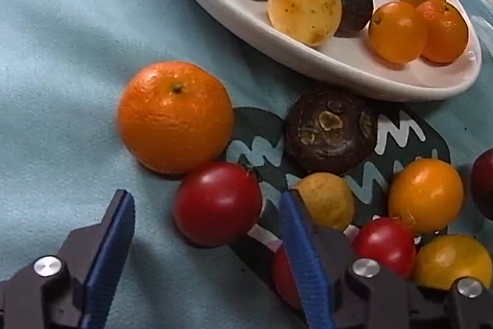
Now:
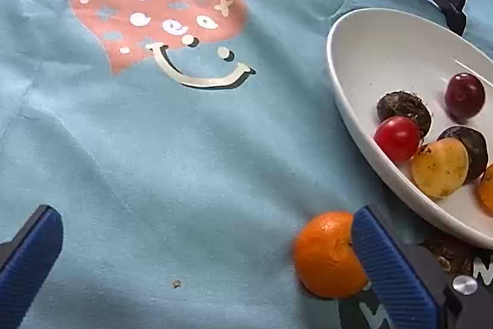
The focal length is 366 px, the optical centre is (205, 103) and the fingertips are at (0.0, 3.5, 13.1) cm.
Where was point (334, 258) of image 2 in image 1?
[156, 110]
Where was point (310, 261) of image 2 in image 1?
[132, 124]
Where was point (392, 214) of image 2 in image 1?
[254, 71]
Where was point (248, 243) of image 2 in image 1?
[69, 128]
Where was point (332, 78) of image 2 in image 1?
out of view
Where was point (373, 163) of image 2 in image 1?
[218, 16]
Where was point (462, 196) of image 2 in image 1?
[347, 47]
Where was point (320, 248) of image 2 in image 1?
[138, 104]
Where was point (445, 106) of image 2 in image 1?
out of view
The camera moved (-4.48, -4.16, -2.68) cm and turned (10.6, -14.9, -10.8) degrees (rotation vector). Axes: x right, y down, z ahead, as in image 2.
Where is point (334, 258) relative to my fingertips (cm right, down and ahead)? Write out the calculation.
Same point in image 1: (156, 110)
Lens distortion: too large to triangulate
Depth ≈ 15.0 cm
Right of the camera ≈ 5.9 cm
Down from the camera ≈ 7.1 cm
Offset = (right, down, depth) - fingertips = (5.9, 7.1, 15.0) - (0.0, 3.5, 13.1) = (5.9, 3.6, 1.9) cm
If I closed now, would that point be between the fingertips? no
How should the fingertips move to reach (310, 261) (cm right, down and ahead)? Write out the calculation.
Same point in image 1: (132, 124)
Lens distortion: too large to triangulate
Depth ≈ 15.4 cm
Right of the camera ≈ 4.9 cm
Down from the camera ≈ 7.3 cm
Offset = (right, down, depth) - fingertips = (4.9, 7.3, 15.4) - (0.0, 3.5, 13.1) = (4.9, 3.8, 2.3) cm
If I closed now, would that point be between the fingertips? no
